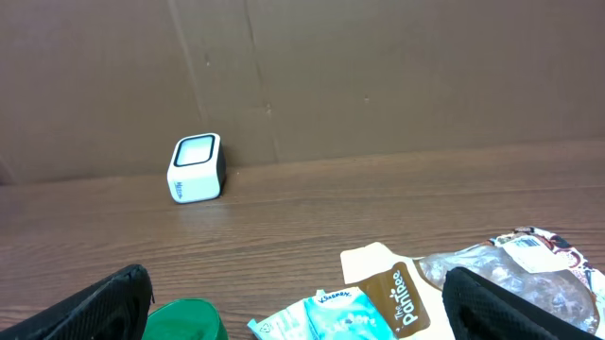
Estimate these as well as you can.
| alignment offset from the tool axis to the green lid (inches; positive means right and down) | (-3, 5) |
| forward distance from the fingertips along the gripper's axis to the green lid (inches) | 3 |
